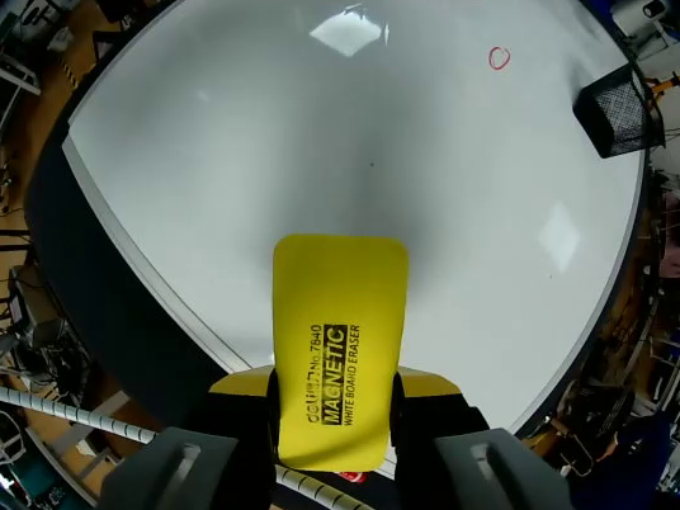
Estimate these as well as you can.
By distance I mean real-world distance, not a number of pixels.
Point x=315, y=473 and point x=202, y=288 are 7.4 in apart.
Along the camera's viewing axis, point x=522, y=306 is 7.0 in out.
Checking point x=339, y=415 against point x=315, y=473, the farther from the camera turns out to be point x=315, y=473.
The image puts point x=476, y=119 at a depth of 6.7 in.
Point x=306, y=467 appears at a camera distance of 3.4 in.
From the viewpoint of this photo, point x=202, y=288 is 6.6 in away.
